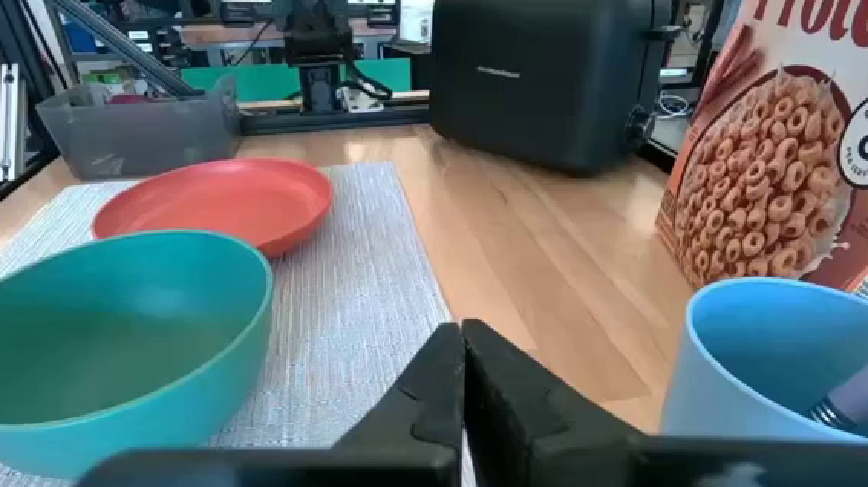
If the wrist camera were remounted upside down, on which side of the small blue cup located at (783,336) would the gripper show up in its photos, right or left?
right
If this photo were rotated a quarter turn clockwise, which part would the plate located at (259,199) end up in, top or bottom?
top
